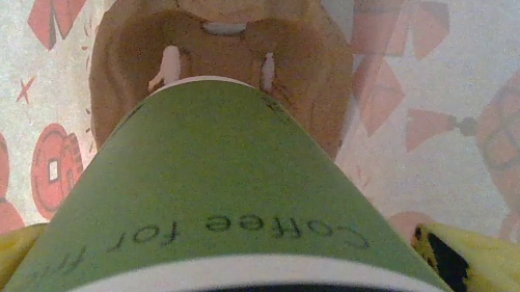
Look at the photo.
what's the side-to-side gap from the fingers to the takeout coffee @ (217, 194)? Left: 0.4 cm
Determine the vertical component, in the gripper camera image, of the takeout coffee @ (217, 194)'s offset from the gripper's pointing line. Up: 2.9 cm
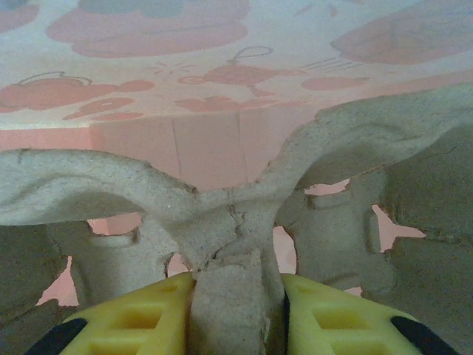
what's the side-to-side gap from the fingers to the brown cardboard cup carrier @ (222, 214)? Left: 0.4 cm
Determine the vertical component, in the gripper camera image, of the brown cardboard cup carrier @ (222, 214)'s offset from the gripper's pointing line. Up: 3.4 cm
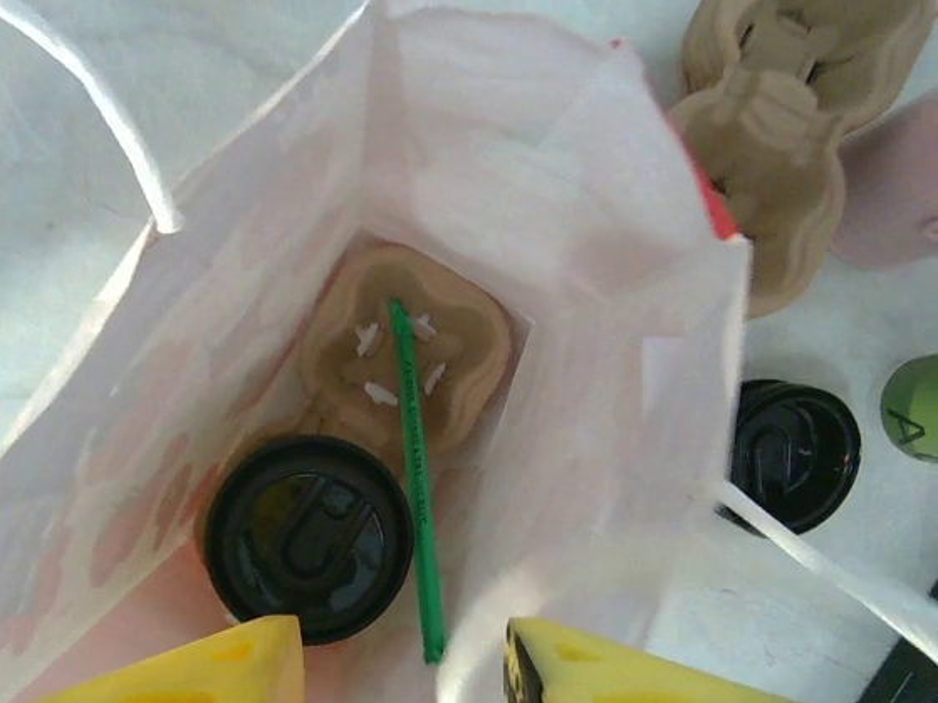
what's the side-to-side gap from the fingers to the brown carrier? Right: 3.1 cm
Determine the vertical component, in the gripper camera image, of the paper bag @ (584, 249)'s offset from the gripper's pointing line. Up: 1.9 cm
